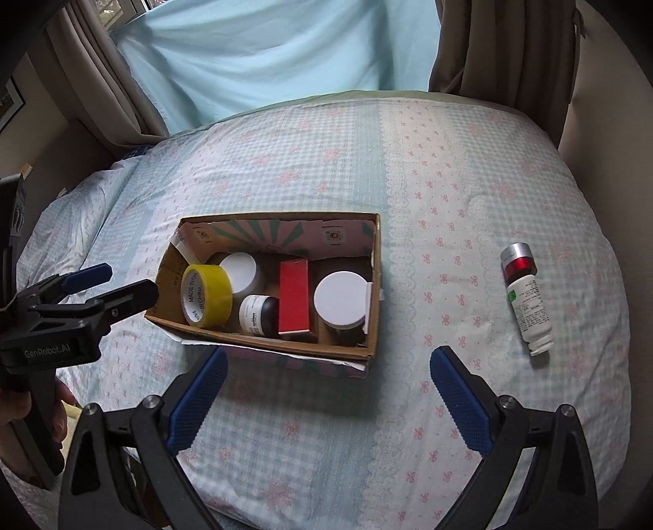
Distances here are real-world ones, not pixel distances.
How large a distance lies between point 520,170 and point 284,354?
0.564 meters

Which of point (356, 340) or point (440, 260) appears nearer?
point (356, 340)

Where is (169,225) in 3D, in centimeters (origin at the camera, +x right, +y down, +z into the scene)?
(-37.5, -13.0, 50.4)

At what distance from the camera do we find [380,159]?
44.7cm

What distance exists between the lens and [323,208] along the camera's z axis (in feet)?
1.387

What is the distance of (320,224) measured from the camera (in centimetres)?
30.9

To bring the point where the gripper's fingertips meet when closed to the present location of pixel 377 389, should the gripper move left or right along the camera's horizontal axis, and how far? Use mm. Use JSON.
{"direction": "right", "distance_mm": 62}

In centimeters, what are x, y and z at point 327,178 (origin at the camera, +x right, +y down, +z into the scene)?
(0.1, -19.4, 45.0)

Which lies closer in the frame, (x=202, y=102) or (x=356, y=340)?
(x=356, y=340)

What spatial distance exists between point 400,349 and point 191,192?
58.7cm

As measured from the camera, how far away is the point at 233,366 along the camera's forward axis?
0.332 metres

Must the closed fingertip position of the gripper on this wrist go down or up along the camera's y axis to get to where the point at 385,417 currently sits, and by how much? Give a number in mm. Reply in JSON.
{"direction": "down", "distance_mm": 132}

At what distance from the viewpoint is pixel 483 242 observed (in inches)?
13.24

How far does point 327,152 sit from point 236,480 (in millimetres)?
620

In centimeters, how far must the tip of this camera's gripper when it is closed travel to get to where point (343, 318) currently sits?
15.3

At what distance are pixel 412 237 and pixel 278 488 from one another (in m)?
0.414

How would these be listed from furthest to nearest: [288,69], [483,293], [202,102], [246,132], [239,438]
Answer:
[202,102] → [288,69] → [246,132] → [483,293] → [239,438]

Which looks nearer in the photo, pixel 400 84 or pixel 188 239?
pixel 188 239

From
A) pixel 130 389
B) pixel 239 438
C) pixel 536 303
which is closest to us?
pixel 536 303

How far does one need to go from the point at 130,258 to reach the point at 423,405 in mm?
697

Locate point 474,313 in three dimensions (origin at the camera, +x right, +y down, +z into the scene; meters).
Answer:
(0.204, 0.047, 0.300)

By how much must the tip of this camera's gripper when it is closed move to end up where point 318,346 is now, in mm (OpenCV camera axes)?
(-10, 30, 112)

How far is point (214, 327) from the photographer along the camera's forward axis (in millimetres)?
327

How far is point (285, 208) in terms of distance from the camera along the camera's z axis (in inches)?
17.34

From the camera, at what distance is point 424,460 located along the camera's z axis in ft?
0.746

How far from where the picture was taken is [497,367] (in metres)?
0.257

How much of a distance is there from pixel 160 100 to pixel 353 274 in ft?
4.387
